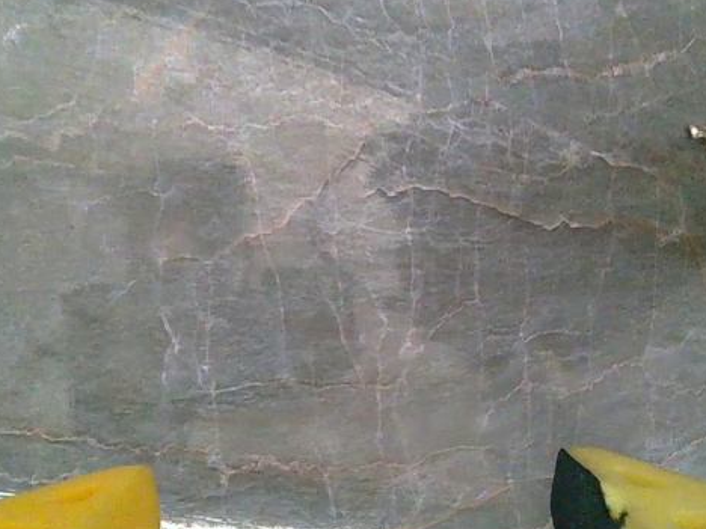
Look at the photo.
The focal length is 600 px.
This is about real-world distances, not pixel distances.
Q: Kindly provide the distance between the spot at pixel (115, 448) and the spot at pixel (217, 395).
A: 2.8 cm
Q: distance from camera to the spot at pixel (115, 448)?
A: 14.6 cm
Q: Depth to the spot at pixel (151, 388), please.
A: 14.7 cm
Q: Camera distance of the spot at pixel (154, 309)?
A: 14.5 cm
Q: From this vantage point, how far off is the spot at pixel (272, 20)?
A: 14.5 cm
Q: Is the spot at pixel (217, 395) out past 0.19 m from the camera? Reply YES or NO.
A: NO
